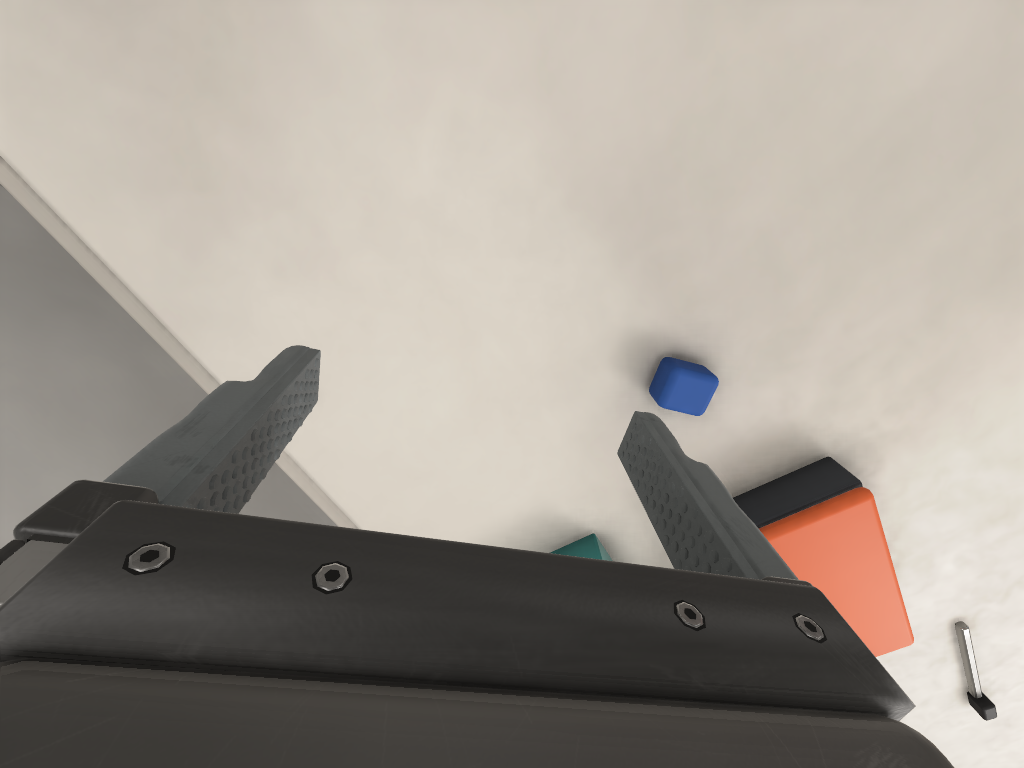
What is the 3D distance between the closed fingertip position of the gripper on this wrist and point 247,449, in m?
0.075

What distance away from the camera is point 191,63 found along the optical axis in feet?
0.855

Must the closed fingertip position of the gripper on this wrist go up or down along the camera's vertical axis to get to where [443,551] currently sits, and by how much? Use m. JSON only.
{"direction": "down", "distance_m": 0.017}

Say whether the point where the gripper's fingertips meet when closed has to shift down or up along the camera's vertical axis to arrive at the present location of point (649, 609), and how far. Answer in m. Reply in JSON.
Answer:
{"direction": "down", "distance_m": 0.025}

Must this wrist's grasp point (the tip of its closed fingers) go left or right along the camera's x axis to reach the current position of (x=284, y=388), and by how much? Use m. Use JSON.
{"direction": "left", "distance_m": 0.050}

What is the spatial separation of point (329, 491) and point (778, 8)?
484 millimetres

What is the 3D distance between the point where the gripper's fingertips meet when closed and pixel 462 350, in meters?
0.193

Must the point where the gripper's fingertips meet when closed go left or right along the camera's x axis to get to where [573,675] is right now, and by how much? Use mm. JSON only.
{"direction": "right", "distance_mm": 18}

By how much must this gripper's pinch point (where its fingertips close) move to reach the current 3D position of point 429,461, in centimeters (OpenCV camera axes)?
(-6.4, 6.2, 23.0)

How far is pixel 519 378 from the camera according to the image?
351 millimetres

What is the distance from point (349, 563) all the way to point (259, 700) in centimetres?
1.7

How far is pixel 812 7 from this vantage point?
0.842 ft

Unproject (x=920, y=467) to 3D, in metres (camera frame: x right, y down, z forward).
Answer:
(0.383, 0.078, 0.398)

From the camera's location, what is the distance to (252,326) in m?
0.328

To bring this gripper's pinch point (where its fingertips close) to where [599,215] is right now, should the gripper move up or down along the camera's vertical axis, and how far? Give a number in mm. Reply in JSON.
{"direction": "up", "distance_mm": 127}

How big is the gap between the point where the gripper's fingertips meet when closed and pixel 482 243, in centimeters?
19.0

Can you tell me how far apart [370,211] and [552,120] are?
137 millimetres

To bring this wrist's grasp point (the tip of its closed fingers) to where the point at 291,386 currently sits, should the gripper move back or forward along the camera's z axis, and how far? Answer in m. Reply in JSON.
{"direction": "back", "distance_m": 0.035}

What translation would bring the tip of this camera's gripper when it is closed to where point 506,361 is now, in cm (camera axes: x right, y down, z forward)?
(0.6, -2.6, 19.3)

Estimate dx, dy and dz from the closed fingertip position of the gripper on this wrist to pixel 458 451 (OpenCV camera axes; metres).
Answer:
(-0.037, 0.052, 0.227)
